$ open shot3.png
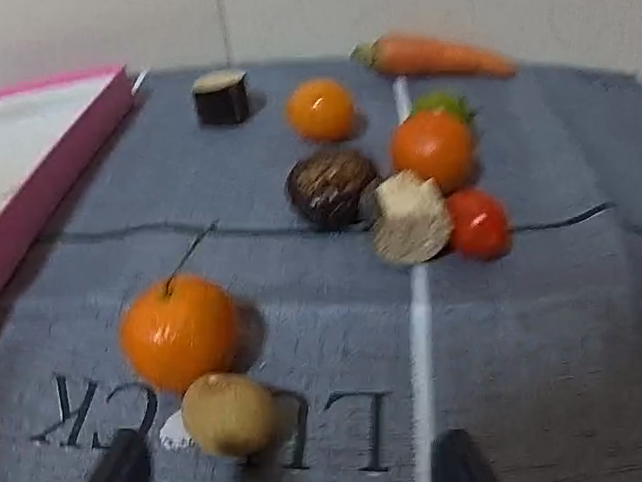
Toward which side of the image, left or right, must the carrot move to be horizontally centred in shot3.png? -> left
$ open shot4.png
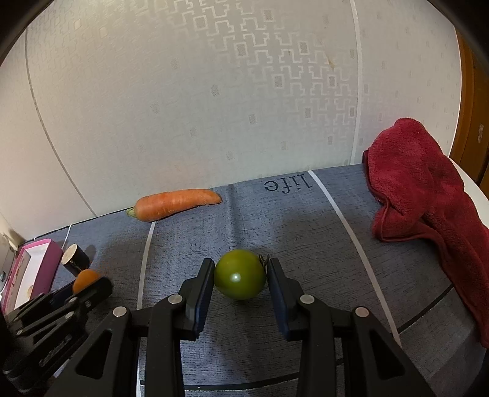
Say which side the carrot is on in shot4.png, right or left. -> left
